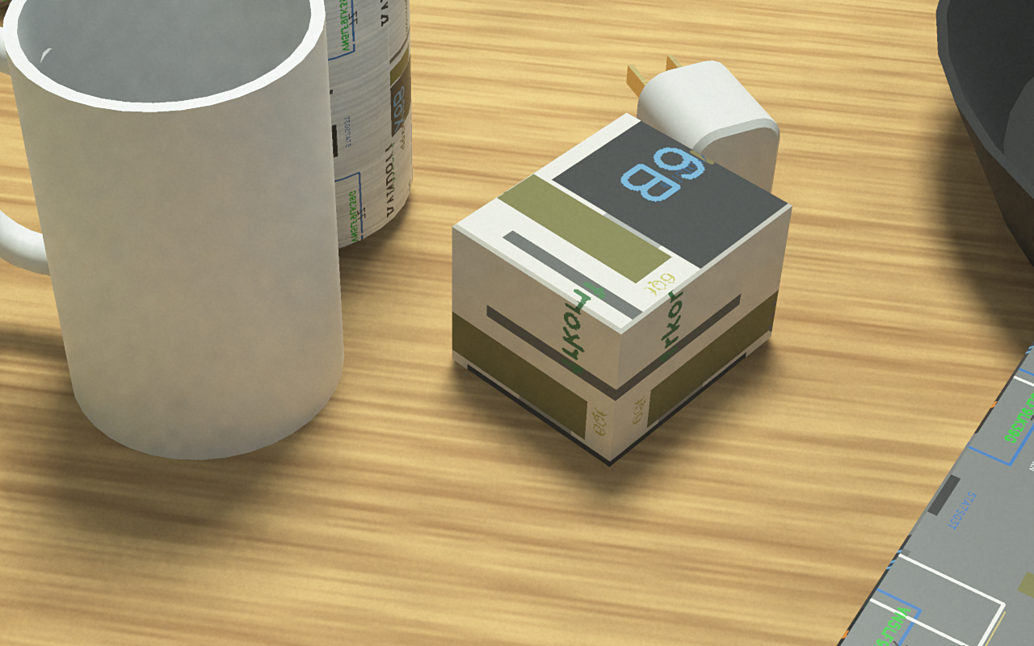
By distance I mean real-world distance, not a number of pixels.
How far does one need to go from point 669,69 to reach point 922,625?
23.0cm

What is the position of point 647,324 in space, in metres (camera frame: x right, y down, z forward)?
(0.030, 0.000, 0.423)

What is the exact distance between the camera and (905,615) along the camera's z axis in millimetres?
342

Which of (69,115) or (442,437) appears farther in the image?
(442,437)

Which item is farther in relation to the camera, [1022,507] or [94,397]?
[94,397]

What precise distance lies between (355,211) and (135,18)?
8.5 centimetres

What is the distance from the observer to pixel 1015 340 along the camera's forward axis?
1.587 ft

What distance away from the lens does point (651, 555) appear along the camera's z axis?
427 millimetres

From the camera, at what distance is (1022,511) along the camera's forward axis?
1.188 feet

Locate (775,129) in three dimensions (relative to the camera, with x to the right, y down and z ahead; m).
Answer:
(0.069, -0.052, 0.492)

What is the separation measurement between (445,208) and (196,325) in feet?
0.390

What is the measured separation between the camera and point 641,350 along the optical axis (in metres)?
0.428

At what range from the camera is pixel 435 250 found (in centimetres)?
50.4

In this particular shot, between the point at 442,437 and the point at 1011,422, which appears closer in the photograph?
the point at 1011,422

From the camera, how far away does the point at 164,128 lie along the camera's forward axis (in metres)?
0.378

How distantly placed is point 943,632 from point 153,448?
0.199 meters

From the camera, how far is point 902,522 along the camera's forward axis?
0.437 meters

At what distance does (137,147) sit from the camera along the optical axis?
381mm

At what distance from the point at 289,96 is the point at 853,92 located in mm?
231

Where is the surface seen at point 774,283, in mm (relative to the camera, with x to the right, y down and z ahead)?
(65, -10, 465)

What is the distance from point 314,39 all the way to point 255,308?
0.212 feet
